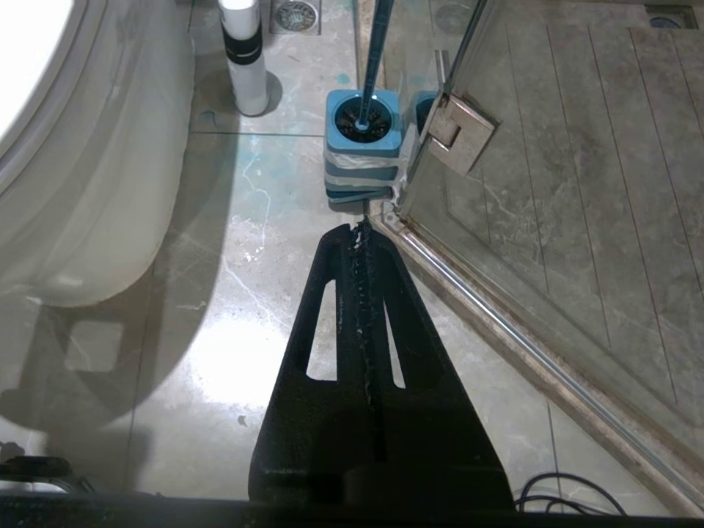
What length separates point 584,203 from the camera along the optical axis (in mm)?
473

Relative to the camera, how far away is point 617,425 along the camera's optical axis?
0.66 m

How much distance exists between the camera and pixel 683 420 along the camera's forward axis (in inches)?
23.53

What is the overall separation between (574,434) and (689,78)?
0.51 metres

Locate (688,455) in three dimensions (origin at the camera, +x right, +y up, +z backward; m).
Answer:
(0.422, -0.241, -0.630)

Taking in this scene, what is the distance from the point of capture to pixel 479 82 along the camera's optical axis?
44.8cm

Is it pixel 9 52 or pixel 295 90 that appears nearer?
pixel 9 52

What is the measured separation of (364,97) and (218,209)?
0.999 feet

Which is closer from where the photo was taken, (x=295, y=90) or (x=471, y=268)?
(x=471, y=268)

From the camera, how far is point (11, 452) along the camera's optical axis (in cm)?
59.7

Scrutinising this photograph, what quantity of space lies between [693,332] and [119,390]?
69.4cm

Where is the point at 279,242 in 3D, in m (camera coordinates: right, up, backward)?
(-0.118, 0.034, -0.752)

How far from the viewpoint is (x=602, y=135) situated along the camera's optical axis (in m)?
0.41

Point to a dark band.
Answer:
(244,59)

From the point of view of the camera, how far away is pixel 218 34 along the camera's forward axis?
0.88 metres

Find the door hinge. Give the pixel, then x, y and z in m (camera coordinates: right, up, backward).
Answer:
(460,133), at (0.112, 0.137, -0.508)

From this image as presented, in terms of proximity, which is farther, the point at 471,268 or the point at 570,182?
the point at 471,268

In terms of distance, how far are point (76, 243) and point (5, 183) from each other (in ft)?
0.63

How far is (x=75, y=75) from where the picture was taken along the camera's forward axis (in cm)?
35.2
